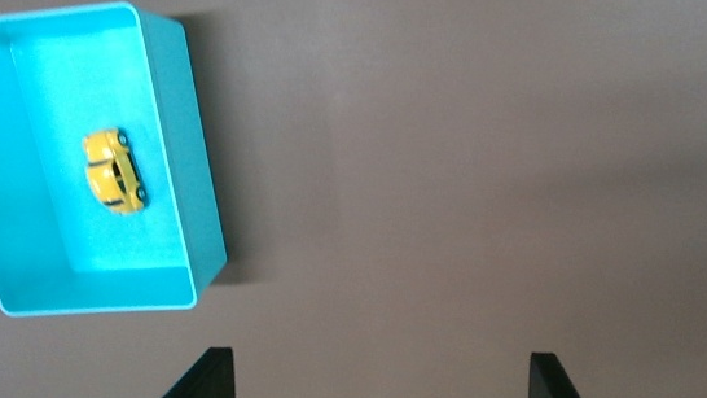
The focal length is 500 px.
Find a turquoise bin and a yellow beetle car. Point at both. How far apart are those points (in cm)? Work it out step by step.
Turquoise bin: at (194, 179), depth ~ 56.0 cm
Yellow beetle car: at (114, 170), depth ~ 59.1 cm
Offset across the image ~ 11.1 cm
Depth offset = 59.1 - 56.0 = 3.1 cm
Straight-line distance = sqrt(offset across the image**2 + depth offset**2) = sqrt(11.1**2 + 3.1**2) = 11.5 cm
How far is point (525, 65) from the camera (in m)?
0.555
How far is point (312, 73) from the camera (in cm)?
57.6
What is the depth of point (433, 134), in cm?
58.2
